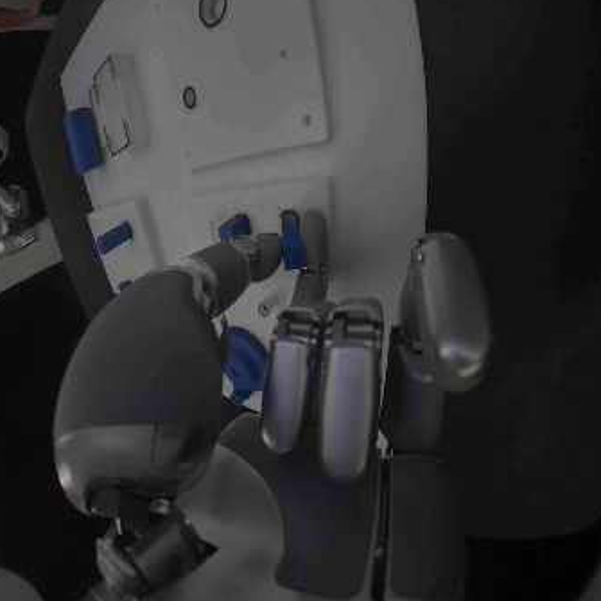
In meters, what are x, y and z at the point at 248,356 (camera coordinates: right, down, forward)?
(-0.045, 0.039, 0.207)

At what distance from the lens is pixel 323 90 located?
102 mm

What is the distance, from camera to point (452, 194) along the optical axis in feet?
0.354

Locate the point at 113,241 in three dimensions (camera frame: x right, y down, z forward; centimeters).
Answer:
(-17.9, -4.4, 18.4)

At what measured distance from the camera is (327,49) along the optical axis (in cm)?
9.5

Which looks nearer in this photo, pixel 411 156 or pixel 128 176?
pixel 411 156

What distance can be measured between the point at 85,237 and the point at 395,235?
1.491 ft

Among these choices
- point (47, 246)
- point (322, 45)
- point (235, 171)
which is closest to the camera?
point (322, 45)

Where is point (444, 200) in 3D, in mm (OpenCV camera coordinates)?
(76, -39, 111)

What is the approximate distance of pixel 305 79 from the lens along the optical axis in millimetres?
100

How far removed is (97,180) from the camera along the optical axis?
0.702 ft

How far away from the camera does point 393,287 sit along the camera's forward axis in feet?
0.465

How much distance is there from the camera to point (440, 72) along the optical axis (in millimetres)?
85

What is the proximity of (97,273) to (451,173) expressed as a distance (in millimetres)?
483

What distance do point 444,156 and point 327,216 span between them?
0.067 metres

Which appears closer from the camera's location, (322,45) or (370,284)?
(322,45)

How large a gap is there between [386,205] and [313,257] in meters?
0.046

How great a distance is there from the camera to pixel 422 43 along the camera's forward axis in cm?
8.2

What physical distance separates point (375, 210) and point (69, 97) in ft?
1.230

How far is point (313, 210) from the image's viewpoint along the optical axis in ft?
0.421

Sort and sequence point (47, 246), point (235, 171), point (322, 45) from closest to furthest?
point (322, 45) → point (235, 171) → point (47, 246)

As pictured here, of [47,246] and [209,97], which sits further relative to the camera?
[47,246]

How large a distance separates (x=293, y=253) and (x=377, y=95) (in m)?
0.077
